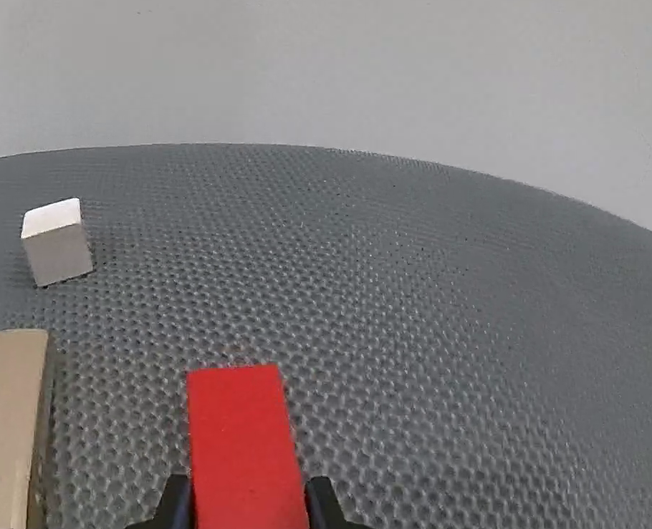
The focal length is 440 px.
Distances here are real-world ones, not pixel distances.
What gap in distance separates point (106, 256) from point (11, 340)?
0.081m

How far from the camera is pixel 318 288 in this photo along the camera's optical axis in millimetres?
211

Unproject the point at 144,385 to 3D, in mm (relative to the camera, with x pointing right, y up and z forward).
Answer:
(-68, -44, 149)

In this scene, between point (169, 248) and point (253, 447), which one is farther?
point (169, 248)

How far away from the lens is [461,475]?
14.0 cm

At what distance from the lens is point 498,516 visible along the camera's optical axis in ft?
0.422

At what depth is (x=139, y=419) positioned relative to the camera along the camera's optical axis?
0.451 ft

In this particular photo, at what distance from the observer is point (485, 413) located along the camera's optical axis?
16.5 cm

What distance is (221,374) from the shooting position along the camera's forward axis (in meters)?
0.143

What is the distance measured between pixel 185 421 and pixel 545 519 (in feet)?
0.460

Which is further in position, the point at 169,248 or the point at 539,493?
the point at 169,248

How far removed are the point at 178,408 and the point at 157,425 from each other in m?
0.010

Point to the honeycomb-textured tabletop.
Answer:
(471, 377)

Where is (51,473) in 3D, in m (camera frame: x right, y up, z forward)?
(-0.091, -0.067, 0.113)

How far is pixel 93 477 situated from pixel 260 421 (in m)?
0.060

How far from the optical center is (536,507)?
133 millimetres

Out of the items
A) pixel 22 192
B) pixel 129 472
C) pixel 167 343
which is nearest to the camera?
pixel 129 472

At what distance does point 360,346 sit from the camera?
184 mm
